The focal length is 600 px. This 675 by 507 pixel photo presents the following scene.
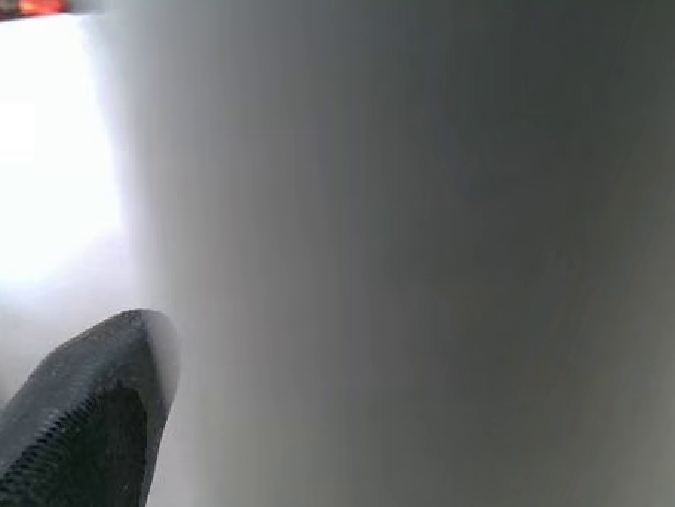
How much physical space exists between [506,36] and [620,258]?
2.0cm

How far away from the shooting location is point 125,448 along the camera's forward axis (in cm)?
7.5

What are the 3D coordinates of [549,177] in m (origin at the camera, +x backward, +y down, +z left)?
(-0.046, -0.006, -0.016)

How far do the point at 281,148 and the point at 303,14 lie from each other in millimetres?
11

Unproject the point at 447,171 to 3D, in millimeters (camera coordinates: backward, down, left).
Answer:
(-46, -6, -8)

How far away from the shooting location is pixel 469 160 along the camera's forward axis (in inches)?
1.80

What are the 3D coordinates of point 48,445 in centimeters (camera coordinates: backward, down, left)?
(-6.1, 2.0, 3.0)

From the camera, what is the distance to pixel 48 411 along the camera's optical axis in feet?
0.21

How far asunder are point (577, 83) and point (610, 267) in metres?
0.01

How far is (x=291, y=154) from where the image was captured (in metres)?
0.05

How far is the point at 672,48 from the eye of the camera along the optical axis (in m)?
0.05

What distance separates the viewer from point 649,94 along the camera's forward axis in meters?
0.05

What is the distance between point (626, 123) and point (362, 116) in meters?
0.02

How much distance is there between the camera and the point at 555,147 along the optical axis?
46 mm

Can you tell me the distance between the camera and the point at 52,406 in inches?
2.54

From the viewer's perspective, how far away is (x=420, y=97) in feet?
0.15

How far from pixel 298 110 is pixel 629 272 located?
30 mm
